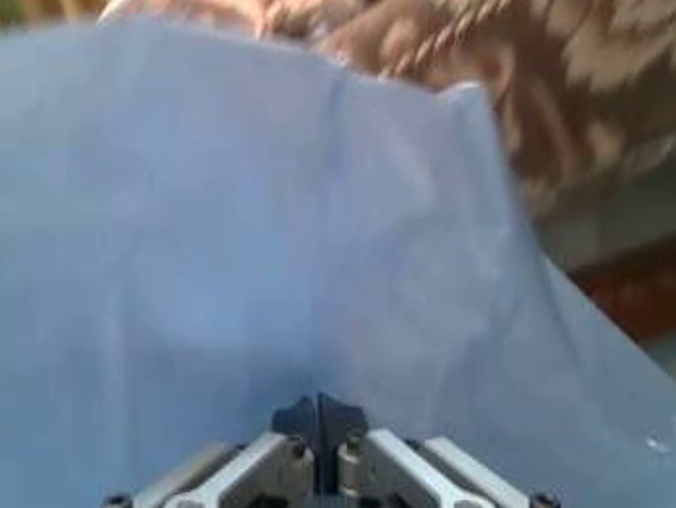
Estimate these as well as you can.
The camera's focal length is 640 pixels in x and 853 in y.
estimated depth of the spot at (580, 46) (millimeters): 662
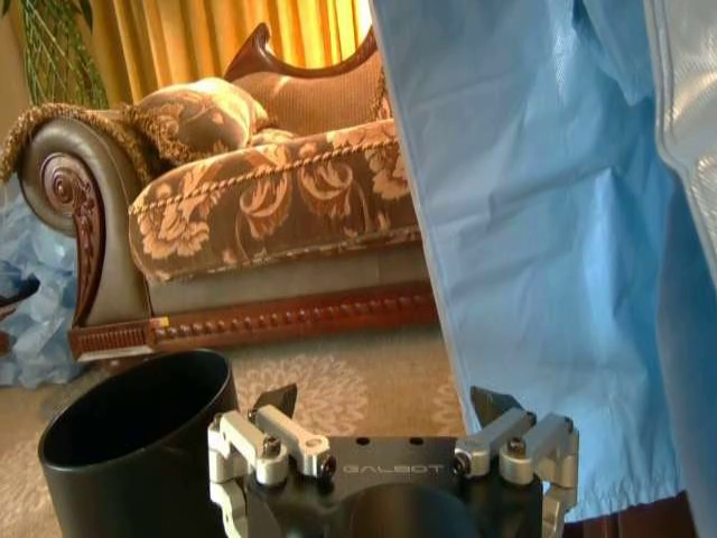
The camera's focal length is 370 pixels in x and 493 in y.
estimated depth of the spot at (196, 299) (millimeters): 1033
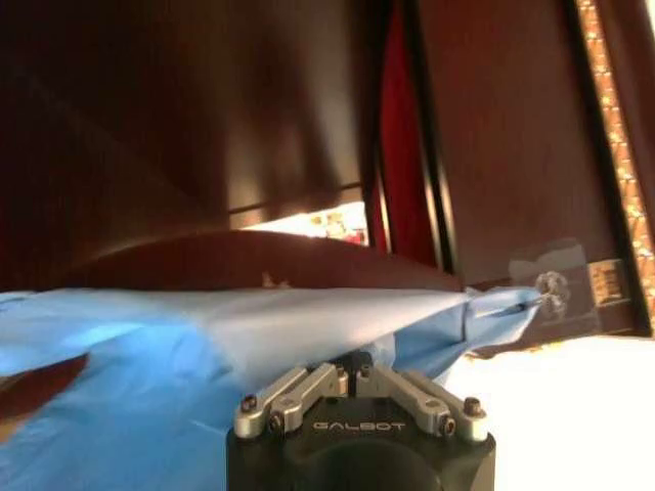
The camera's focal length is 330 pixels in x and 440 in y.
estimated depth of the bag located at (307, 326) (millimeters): 208
